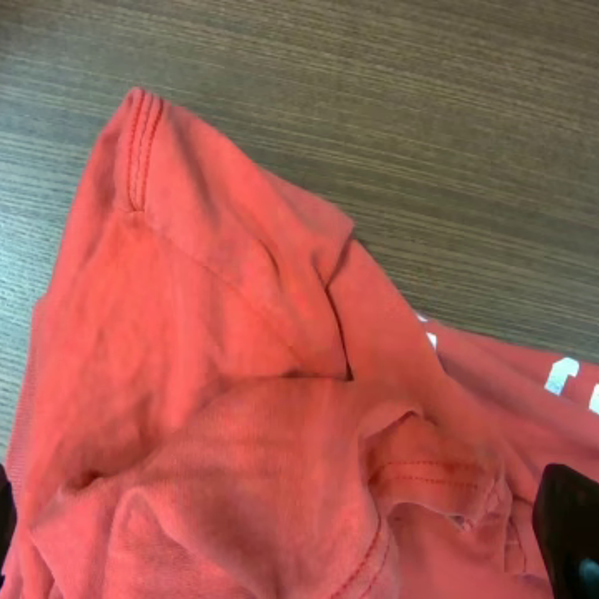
Q: Is the red cloth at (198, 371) within a radius of 20 cm around the gripper fingertips? Answer yes or no.
A: yes
